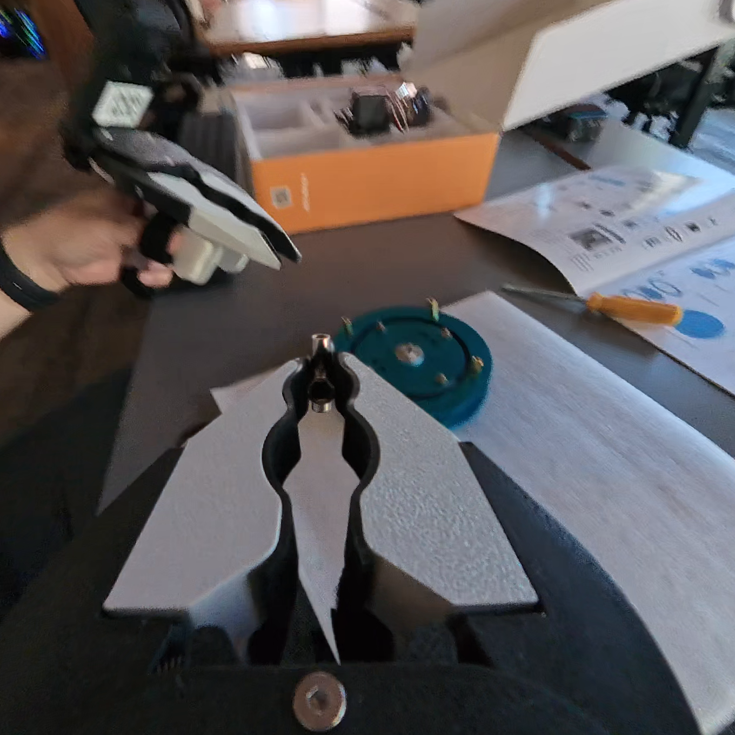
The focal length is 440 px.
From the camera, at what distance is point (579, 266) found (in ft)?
1.513

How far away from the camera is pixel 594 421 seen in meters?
0.320

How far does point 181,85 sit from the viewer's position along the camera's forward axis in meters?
1.927

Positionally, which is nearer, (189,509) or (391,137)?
(189,509)

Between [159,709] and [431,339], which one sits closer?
[159,709]

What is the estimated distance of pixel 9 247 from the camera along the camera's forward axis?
0.312 m

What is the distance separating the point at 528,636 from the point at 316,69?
1.789 meters

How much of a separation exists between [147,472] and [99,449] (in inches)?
12.98

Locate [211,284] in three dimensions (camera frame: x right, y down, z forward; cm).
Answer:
(-16.7, -8.6, 45.2)

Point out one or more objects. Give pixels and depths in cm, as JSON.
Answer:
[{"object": "disc", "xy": [418, 362], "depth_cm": 32.3}, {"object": "small metal pin", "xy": [321, 387], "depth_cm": 14.1}, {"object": "open orange box", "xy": [370, 185], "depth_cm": 52.7}]

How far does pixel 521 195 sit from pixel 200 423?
0.503m

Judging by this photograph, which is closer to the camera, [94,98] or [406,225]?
[94,98]

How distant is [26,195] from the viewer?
2471 millimetres

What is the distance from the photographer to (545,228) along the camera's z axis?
1.670 feet

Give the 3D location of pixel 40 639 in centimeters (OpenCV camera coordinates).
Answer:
(-4.5, 3.7, 5.3)

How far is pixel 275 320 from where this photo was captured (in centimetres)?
40.9

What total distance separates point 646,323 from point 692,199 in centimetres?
23.8

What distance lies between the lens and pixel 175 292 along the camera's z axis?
1.449 feet
